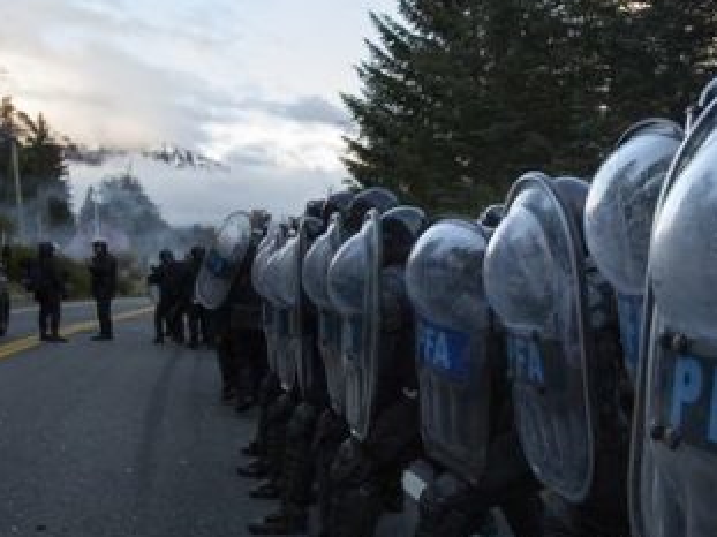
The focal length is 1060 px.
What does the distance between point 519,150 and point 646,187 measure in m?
17.4

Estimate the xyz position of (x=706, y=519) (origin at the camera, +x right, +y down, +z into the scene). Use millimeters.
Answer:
(528, 384, 1550)

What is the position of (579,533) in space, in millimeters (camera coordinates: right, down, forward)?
(610, 733, 2867)

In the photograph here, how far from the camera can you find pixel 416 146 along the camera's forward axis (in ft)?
83.5

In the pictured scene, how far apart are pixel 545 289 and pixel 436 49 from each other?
23.0 meters

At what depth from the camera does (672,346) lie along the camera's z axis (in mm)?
1647

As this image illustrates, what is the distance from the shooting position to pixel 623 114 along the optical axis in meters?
17.4

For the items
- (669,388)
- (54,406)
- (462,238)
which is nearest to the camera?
(669,388)

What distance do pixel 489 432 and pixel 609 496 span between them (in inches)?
28.2

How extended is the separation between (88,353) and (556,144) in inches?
343

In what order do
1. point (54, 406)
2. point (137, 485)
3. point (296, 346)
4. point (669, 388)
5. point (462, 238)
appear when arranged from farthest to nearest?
point (54, 406) > point (137, 485) > point (296, 346) > point (462, 238) > point (669, 388)

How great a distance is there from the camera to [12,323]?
2287 centimetres

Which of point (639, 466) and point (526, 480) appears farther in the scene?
point (526, 480)

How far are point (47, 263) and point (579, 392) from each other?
16.1 m

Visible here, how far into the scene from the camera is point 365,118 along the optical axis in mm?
31744

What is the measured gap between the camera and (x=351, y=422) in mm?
4249

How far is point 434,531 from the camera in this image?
367 centimetres

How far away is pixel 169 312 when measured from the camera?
699 inches

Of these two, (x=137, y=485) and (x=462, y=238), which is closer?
(x=462, y=238)

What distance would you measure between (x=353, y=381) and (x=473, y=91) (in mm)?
17144

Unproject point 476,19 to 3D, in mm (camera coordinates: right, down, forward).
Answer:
(2415, -5049, 21553)

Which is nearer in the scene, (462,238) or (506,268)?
(506,268)

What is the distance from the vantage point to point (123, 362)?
14.4 metres
